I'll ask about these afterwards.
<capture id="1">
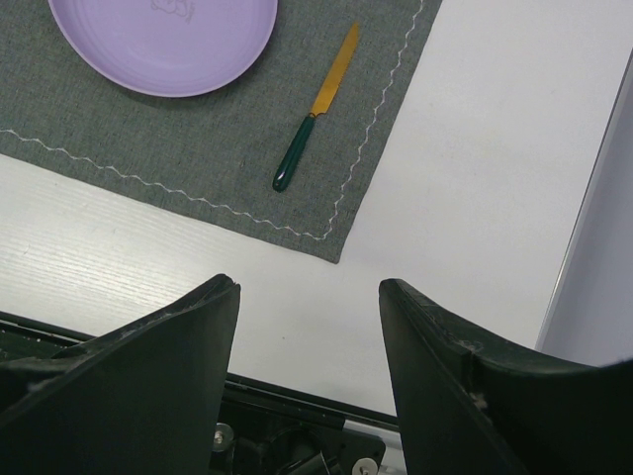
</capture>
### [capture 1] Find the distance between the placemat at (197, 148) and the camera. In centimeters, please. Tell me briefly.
Roughly 38.2 centimetres.

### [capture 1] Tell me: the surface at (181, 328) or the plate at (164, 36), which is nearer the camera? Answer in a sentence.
Pretty sure it's the surface at (181, 328).

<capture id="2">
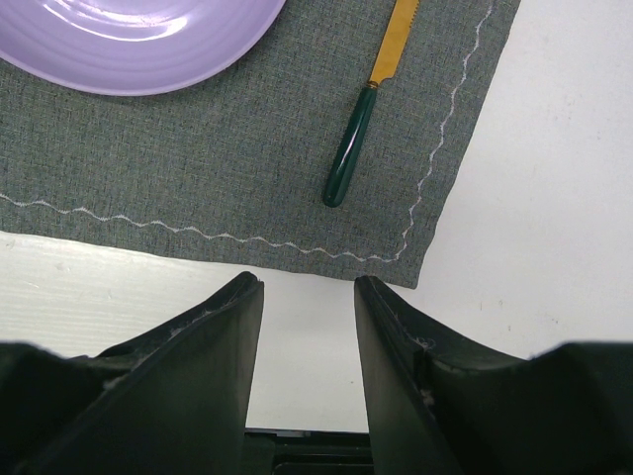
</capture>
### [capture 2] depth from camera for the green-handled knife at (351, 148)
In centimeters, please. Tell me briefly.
25.7 centimetres.

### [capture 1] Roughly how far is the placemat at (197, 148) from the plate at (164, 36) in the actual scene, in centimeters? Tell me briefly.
Around 10.9 centimetres, point to point.

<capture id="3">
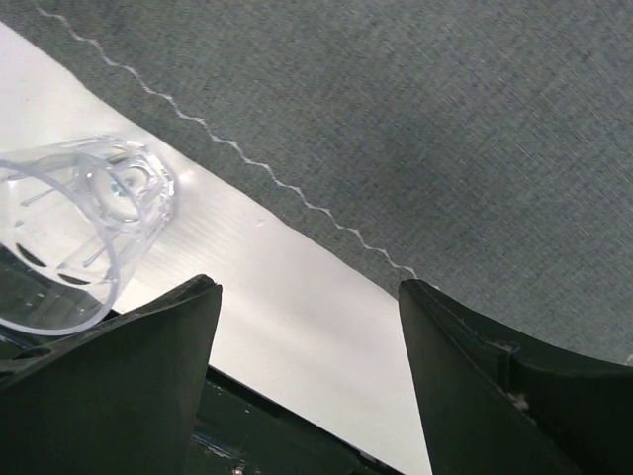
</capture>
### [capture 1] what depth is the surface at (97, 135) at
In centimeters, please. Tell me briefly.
Maybe 36.2 centimetres.

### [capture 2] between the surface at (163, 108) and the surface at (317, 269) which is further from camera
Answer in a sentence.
The surface at (317, 269) is deeper.

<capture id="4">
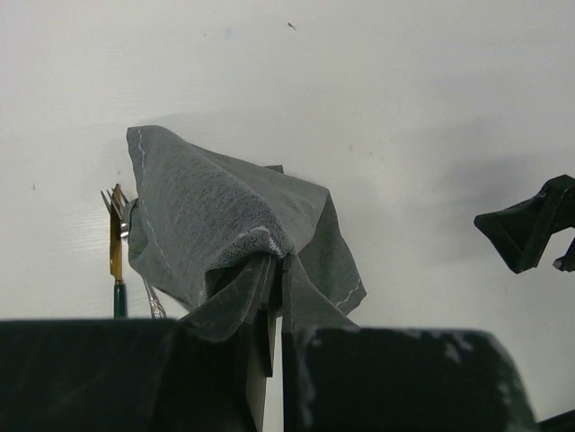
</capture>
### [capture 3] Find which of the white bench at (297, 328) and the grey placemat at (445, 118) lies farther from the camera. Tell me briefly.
The white bench, by depth.

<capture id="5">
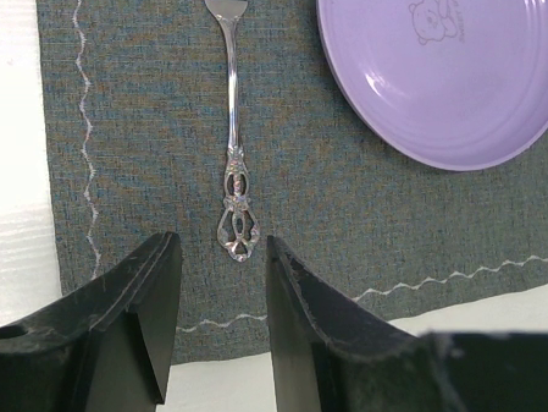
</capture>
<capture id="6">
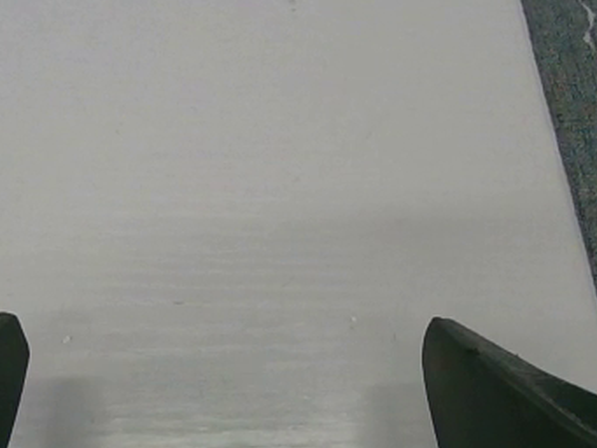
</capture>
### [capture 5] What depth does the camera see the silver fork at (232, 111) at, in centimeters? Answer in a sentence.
It's 27.1 centimetres away.

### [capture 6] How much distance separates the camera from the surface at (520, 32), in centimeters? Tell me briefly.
Somewhere near 24.3 centimetres.

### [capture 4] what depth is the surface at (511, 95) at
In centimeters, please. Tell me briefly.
Estimated at 53.1 centimetres.

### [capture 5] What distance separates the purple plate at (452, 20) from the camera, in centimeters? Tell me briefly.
Approximately 32.3 centimetres.

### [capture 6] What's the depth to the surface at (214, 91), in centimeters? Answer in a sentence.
It's roughly 22.1 centimetres from the lens.

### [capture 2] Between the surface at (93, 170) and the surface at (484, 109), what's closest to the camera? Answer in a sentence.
The surface at (93, 170) is nearer.

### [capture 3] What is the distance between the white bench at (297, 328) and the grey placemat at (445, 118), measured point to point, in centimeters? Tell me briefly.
~16.9 centimetres

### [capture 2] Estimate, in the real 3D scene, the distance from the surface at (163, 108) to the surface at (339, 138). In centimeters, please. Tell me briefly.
Around 11.3 centimetres, point to point.

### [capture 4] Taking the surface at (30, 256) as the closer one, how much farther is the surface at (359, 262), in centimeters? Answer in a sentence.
My estimate is 8.1 centimetres.

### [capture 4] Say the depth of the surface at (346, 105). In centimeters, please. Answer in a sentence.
It's about 47.6 centimetres away.

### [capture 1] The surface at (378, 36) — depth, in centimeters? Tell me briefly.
41.2 centimetres or so.

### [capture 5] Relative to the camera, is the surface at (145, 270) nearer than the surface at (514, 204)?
Yes.

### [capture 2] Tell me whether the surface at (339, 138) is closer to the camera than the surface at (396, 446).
No.

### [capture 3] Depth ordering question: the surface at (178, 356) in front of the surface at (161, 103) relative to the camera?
Yes.

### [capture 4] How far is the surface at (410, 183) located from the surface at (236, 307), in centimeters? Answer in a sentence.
They're about 45.2 centimetres apart.

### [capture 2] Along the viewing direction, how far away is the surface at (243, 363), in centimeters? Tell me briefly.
11.7 centimetres from the camera.

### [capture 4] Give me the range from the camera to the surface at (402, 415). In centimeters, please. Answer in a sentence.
That's 2.9 centimetres.

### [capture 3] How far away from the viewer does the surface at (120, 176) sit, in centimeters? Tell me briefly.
Roughly 23.6 centimetres from the viewpoint.

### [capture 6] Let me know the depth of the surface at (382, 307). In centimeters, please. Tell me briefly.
Around 19.2 centimetres.

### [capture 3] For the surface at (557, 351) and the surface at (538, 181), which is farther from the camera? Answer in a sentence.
That would be the surface at (538, 181).

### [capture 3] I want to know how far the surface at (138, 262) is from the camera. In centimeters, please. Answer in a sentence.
Its depth is about 26.3 centimetres.

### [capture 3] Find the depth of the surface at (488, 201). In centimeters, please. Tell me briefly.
Around 23.1 centimetres.

